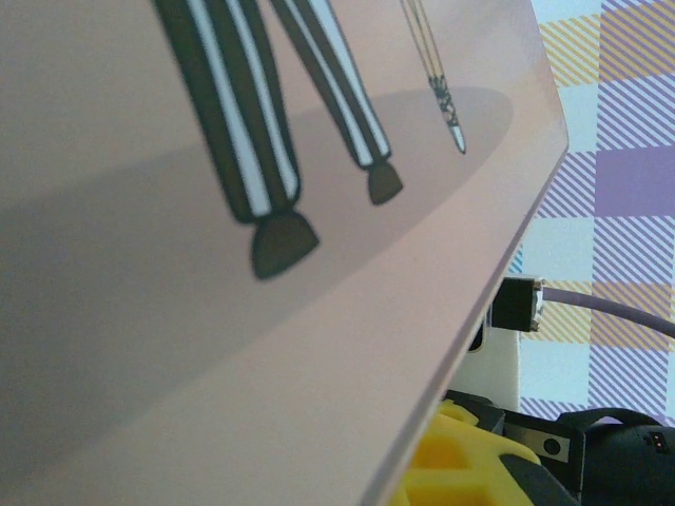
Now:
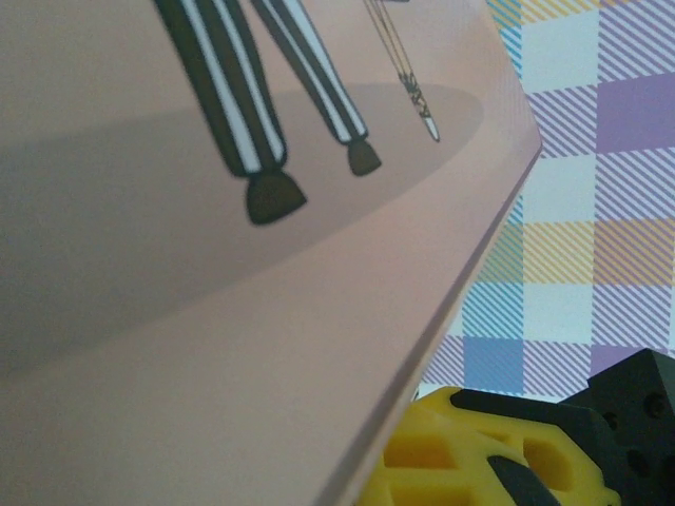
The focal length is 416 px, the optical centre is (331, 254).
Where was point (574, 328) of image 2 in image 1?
[569, 388]
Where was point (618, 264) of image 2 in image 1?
[615, 326]
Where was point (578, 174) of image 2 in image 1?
[577, 235]
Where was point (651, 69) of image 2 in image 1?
[647, 142]
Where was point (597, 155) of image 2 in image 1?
[595, 218]
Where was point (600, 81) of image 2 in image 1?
[599, 149]
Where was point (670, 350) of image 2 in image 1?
[667, 417]
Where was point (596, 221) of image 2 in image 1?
[594, 282]
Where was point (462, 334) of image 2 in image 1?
hidden
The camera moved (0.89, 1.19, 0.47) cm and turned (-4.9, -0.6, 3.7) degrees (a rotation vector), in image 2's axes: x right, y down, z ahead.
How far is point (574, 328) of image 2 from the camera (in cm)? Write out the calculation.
Match in image 1: (569, 388)
Lens distortion: small
Without the rotation = (569, 388) rotated by (4.9, 0.6, -3.7) degrees = (576, 335)
Parallax in y = 335 - 328 = 7 px, too small to triangulate
Estimated depth: about 58.2 cm
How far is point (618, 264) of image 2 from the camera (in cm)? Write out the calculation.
Match in image 1: (615, 326)
Lens distortion: small
Without the rotation = (615, 326) rotated by (4.9, 0.6, -3.7) degrees = (622, 272)
Parallax in y = 272 - 264 = 8 px, too small to triangulate
Estimated depth: about 54.5 cm
